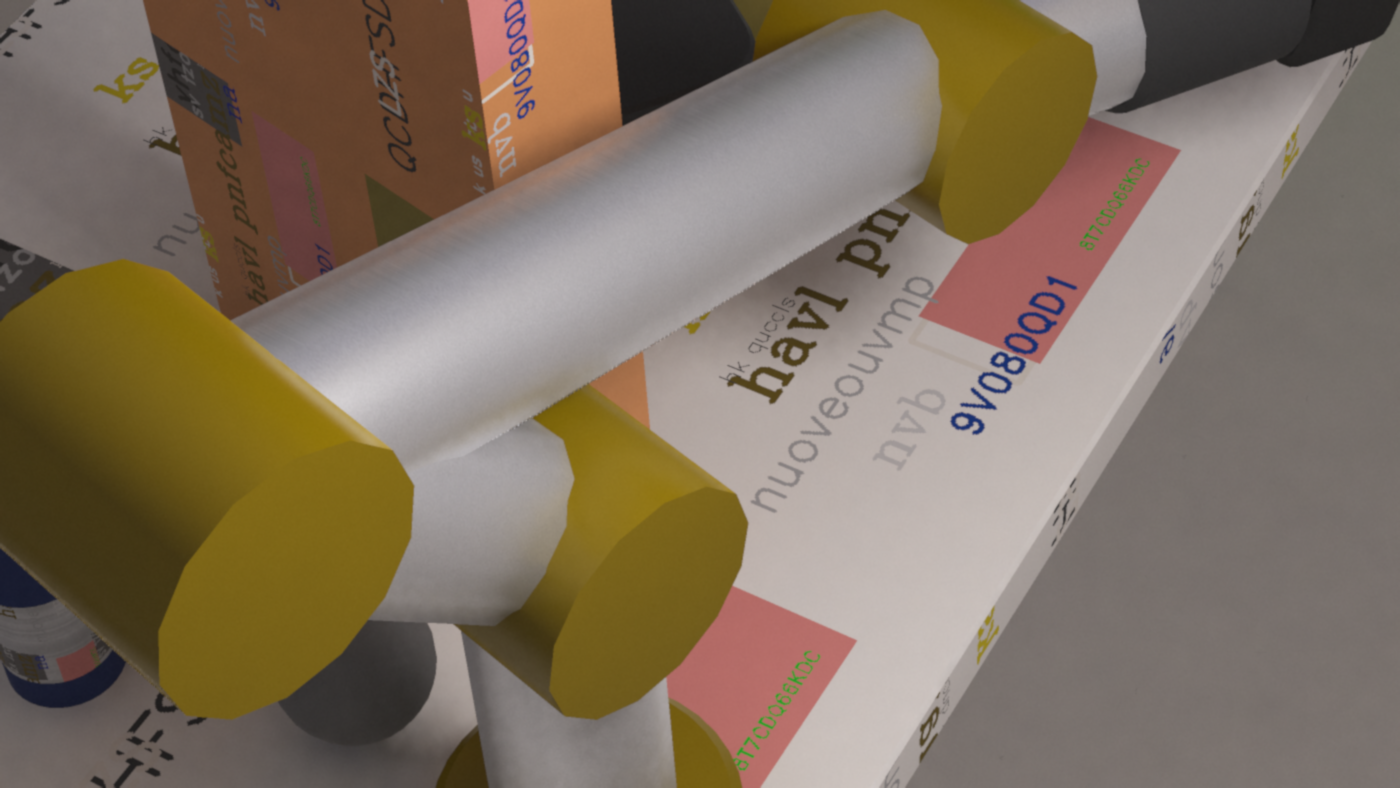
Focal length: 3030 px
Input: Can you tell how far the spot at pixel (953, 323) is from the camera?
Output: 1150 mm
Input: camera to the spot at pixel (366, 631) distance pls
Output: 1002 mm
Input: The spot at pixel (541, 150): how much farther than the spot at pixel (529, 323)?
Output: 153 mm
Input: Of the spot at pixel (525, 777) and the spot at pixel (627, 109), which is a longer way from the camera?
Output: the spot at pixel (627, 109)
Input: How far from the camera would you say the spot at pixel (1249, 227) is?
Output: 1204 mm
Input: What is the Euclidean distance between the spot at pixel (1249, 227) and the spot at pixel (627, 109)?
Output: 253 mm
